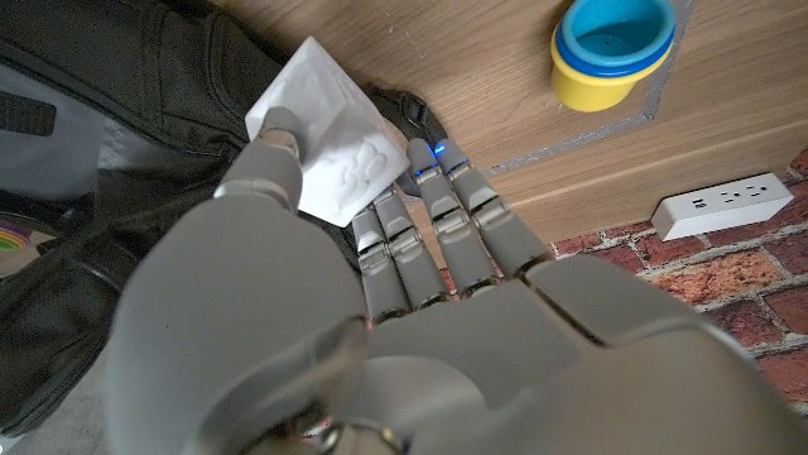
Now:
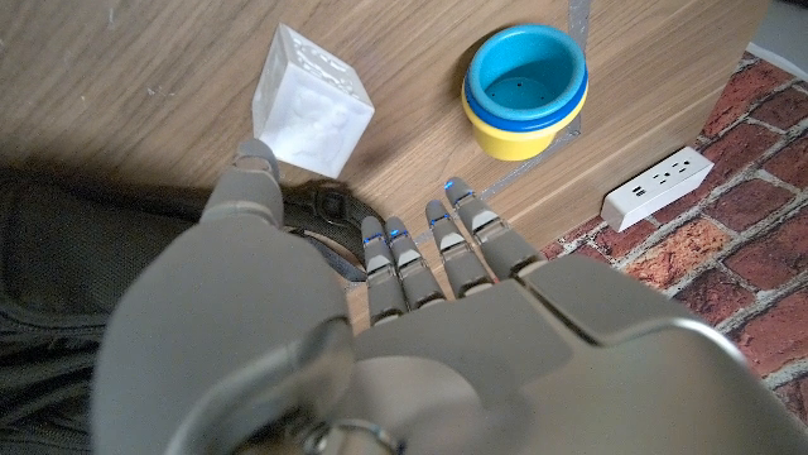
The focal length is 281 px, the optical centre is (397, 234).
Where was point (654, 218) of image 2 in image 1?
[708, 238]
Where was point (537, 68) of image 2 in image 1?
[629, 29]
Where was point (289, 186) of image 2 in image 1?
[388, 83]
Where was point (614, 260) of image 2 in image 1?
[649, 267]
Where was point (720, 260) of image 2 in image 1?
[761, 295]
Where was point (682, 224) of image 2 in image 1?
[735, 251]
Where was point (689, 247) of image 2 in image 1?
[734, 274]
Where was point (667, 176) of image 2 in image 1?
[736, 196]
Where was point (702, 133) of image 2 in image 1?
[795, 166]
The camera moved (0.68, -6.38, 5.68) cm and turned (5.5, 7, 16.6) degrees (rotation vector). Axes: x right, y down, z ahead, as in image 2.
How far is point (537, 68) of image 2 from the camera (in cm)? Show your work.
In image 1: (629, 29)
Lens distortion: small, but non-square pixels can throw off triangulation
Estimated depth ≈ 22.4 cm
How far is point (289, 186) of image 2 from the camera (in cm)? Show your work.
In image 1: (388, 83)
Lens distortion: small, but non-square pixels can throw off triangulation
Estimated depth ≈ 25.0 cm
